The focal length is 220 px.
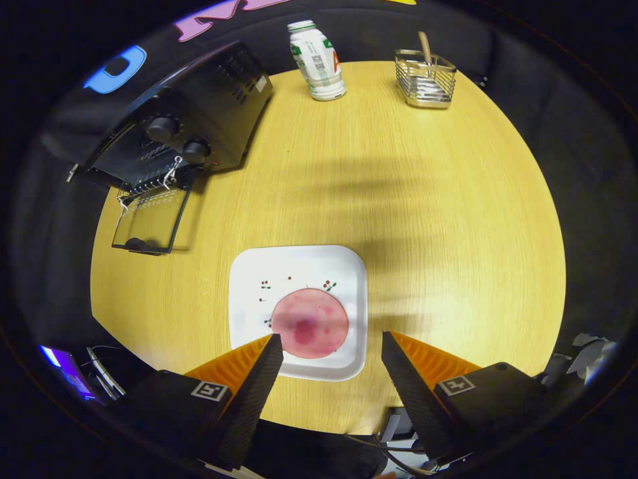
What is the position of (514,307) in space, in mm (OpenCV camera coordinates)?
(205, 81, 149)

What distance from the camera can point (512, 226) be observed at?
16.9cm

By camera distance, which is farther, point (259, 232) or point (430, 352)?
point (259, 232)

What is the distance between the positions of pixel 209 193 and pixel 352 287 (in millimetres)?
275

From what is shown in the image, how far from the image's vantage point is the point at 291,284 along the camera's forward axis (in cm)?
23.3

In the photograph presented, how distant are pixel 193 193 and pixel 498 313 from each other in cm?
47.5

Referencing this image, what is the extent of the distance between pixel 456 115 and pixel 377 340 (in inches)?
14.08

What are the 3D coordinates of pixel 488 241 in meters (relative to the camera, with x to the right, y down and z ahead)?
(0.175, 0.001, 0.177)

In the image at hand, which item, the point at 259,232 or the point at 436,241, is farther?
the point at 259,232

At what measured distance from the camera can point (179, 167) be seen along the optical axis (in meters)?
0.25

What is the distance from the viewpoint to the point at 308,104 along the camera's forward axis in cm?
31.2

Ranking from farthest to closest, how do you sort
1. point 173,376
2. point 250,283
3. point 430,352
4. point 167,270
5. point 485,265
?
point 167,270 > point 250,283 > point 485,265 > point 430,352 > point 173,376

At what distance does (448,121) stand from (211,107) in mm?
309

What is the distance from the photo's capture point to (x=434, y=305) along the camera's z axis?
18.3 centimetres

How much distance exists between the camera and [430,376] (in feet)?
0.23

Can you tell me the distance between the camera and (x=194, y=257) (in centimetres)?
29.0

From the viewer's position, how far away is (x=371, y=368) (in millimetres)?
186

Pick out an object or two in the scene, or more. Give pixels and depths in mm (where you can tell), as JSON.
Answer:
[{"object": "wire basket", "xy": [425, 78]}, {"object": "black toaster oven", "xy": [194, 117], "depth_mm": 175}, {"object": "green cap", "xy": [302, 26]}, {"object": "table", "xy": [432, 219], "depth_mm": 203}, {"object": "white square plate", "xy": [292, 273], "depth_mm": 236}]
